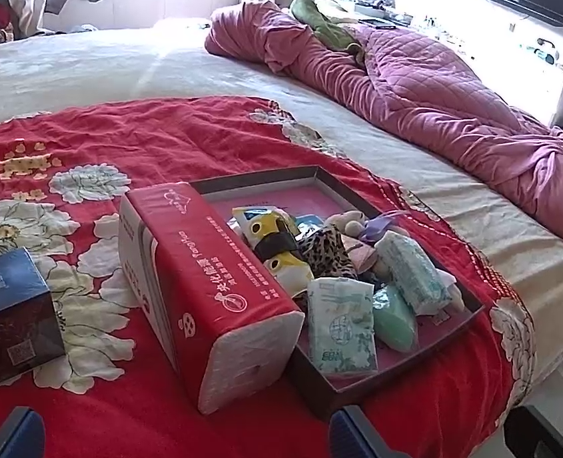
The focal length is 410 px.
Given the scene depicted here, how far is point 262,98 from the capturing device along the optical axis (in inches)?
37.97

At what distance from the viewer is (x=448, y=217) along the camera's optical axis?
2.055 feet

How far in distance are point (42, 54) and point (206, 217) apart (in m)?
1.32

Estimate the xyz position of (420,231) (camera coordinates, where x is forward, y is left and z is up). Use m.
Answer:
(0.566, -0.201, 0.003)

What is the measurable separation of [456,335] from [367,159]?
44.7cm

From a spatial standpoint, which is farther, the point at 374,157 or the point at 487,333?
the point at 374,157

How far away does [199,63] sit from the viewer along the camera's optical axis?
1.18 metres

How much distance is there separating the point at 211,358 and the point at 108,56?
1.25 meters

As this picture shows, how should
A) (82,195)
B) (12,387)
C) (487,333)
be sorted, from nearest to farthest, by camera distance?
(12,387) < (487,333) < (82,195)

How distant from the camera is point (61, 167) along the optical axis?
533 mm

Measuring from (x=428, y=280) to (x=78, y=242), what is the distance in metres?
0.36

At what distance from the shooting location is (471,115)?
0.93 meters

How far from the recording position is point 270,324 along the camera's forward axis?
0.860 feet

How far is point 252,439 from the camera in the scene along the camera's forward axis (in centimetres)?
26.6

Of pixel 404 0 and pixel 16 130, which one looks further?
pixel 404 0

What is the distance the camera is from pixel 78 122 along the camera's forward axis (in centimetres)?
64.8

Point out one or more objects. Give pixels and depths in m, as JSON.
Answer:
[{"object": "yellow-black toy", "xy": [271, 241], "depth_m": 0.364}, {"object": "dark blue box", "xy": [8, 311], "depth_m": 0.245}, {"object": "green pouch", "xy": [394, 314], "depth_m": 0.348}, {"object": "long red tissue pack", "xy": [201, 287], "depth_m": 0.267}, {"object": "shallow dark tray", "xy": [318, 181], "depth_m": 0.591}]

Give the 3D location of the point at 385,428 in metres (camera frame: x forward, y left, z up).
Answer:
(0.296, -0.091, -0.154)
